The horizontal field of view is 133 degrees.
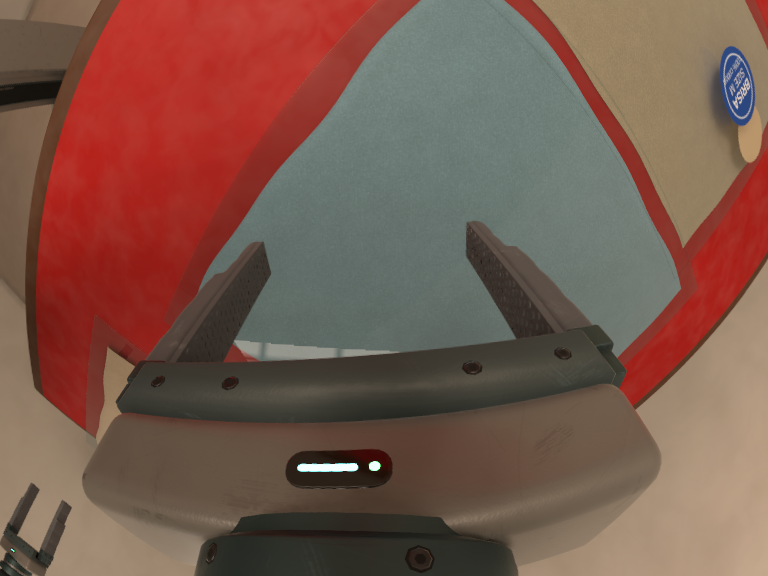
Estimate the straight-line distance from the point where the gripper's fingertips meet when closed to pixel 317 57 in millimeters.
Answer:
186

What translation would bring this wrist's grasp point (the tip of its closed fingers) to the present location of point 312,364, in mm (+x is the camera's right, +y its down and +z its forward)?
(-6, 44, -128)

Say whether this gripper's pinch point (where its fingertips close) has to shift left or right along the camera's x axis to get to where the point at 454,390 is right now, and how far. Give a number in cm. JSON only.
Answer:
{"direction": "right", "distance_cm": 2.7}

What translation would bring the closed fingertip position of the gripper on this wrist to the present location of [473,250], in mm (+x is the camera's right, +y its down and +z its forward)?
(65, 3, -16)

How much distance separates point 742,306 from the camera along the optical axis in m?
0.647

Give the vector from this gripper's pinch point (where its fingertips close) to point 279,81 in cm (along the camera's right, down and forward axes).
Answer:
(-8.2, -15.9, 3.9)

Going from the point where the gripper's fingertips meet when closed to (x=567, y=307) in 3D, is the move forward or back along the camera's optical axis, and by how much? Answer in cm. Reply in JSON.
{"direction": "back", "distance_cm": 9.9}

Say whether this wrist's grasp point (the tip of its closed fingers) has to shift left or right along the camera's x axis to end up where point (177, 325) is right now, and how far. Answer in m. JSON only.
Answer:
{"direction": "left", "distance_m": 0.074}

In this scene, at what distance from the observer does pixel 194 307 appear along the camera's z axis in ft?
0.426

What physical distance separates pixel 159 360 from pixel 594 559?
123.0 cm

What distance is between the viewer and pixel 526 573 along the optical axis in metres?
0.766

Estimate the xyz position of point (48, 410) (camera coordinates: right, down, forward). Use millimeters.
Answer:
(-1738, 634, 984)

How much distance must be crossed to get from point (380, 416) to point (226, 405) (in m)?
0.036

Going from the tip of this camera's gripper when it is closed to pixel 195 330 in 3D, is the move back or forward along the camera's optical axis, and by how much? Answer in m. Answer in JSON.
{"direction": "back", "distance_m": 0.091}

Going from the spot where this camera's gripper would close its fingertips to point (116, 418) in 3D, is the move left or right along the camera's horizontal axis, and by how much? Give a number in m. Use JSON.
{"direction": "left", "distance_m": 0.056}

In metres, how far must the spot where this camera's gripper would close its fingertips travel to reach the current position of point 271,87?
0.184

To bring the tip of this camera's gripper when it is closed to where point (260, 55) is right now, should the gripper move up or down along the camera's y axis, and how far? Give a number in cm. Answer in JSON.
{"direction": "up", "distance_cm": 18.4}

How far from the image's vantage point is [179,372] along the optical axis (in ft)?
0.252

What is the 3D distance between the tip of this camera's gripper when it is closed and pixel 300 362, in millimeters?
135

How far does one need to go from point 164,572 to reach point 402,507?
6.163 ft
